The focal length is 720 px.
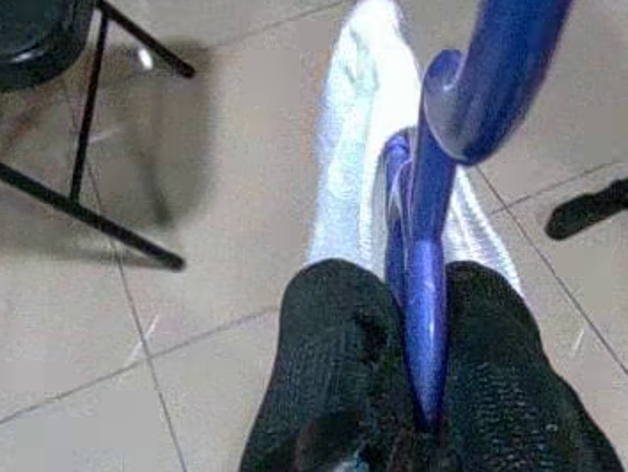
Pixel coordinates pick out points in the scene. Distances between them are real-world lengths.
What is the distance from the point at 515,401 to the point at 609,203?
0.961 meters

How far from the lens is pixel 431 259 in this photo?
0.261 ft

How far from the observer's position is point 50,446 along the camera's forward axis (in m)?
0.926

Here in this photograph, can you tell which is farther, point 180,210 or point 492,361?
point 180,210

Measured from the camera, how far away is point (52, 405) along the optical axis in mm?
958

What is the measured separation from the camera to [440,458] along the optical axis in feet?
0.208

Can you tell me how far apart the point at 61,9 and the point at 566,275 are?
696 mm

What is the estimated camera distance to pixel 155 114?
123.1 cm

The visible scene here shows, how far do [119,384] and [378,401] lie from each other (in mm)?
956

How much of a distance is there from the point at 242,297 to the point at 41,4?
0.442 meters

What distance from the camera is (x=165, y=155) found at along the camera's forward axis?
3.861 feet

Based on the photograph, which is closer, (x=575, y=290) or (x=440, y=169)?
(x=440, y=169)

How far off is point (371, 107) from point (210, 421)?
83.1 centimetres

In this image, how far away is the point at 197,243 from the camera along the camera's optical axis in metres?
1.065

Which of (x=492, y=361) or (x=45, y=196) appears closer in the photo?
(x=492, y=361)

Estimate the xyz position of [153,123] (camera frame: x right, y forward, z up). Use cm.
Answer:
(-26.9, 122.0, 18.9)

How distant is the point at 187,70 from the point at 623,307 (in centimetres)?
81.4

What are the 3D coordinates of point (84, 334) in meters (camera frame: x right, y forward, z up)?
(-0.321, 1.015, -0.139)

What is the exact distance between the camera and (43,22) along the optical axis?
2.578 ft

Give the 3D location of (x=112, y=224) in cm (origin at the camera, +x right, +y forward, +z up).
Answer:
(-28.1, 101.7, 1.5)

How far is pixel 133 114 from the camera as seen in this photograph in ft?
4.061
